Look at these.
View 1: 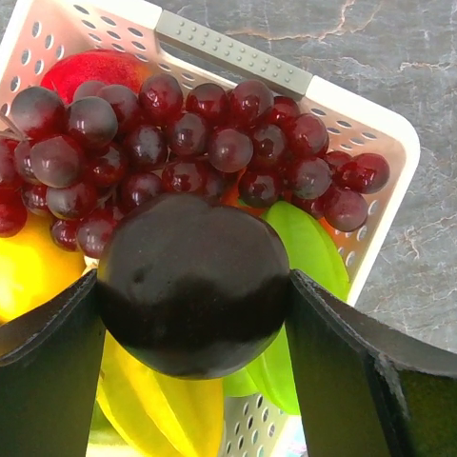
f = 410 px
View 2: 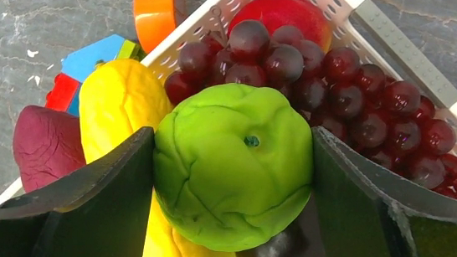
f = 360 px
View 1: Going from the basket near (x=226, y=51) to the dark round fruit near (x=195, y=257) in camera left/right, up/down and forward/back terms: 14mm left, 93mm down and 80mm back.
